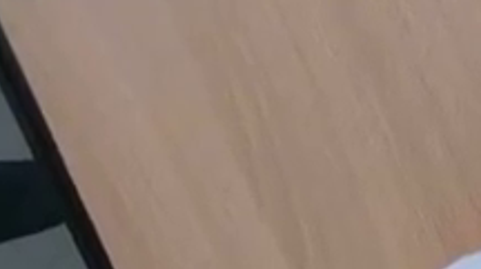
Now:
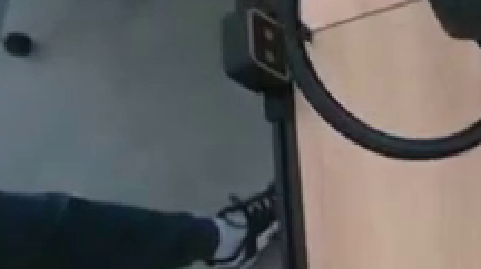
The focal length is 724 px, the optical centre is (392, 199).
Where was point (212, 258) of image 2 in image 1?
hidden
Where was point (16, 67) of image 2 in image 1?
out of view
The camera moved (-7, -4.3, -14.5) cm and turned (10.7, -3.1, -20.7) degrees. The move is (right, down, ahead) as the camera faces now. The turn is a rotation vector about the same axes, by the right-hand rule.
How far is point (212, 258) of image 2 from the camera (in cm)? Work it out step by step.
In image 1: hidden, so can't triangulate
Depth by eye ≈ 140.9 cm
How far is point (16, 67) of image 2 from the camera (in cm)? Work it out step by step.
In image 1: out of view, so can't triangulate
Depth by eye ≈ 184.6 cm
